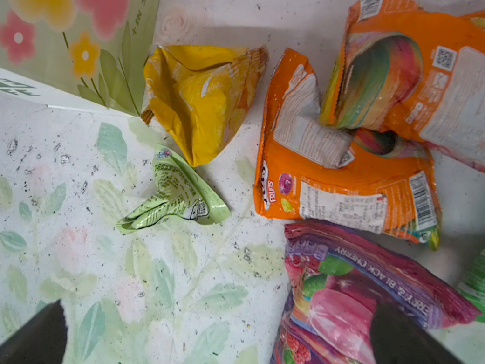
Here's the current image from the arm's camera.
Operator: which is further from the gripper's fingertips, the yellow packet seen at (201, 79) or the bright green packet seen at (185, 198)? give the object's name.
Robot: the bright green packet
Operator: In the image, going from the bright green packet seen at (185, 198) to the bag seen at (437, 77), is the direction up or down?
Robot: up
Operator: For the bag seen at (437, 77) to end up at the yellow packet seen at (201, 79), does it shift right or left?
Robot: left
